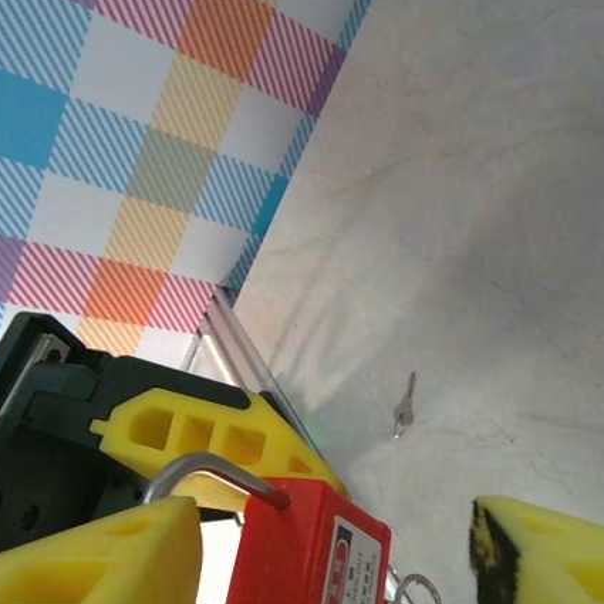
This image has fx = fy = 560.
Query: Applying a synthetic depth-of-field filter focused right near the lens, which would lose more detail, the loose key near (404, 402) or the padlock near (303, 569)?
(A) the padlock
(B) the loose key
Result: (B)
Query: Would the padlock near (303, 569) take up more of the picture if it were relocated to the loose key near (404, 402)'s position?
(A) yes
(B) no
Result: (B)
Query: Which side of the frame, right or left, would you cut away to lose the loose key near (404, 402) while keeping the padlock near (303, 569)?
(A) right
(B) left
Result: (A)
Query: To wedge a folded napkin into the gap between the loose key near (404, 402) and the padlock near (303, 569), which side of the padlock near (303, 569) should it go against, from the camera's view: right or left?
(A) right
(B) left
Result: (A)
